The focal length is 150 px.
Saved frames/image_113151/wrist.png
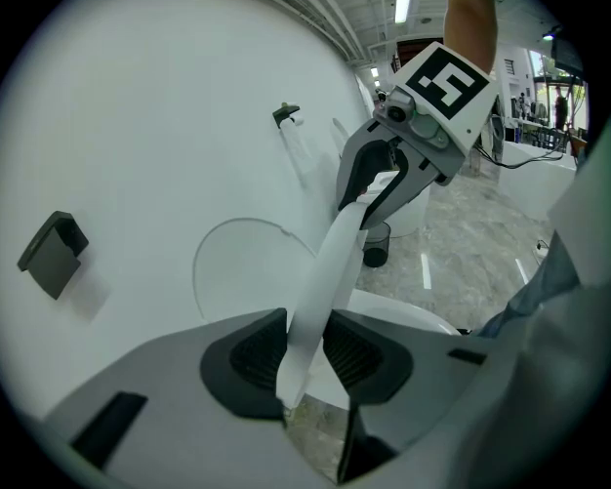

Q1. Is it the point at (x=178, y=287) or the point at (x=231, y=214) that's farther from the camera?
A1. The point at (x=231, y=214).

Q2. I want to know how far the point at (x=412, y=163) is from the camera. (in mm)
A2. 113 millimetres.

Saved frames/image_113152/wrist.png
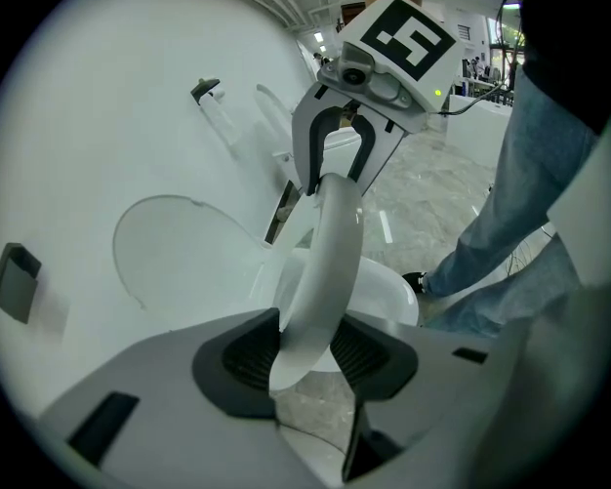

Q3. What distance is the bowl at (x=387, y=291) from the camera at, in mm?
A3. 373 millimetres.

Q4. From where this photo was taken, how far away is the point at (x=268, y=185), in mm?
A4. 1117 millimetres.

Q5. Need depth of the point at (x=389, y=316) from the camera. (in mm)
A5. 345 millimetres.

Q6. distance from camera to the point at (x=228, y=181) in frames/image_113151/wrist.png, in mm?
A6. 509 millimetres.

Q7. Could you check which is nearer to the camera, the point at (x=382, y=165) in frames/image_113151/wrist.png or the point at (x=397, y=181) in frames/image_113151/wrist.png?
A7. The point at (x=397, y=181) in frames/image_113151/wrist.png.

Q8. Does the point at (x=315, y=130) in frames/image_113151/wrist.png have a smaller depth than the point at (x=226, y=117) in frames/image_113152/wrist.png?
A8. Nope.

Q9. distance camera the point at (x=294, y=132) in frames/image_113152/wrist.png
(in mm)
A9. 119 millimetres.

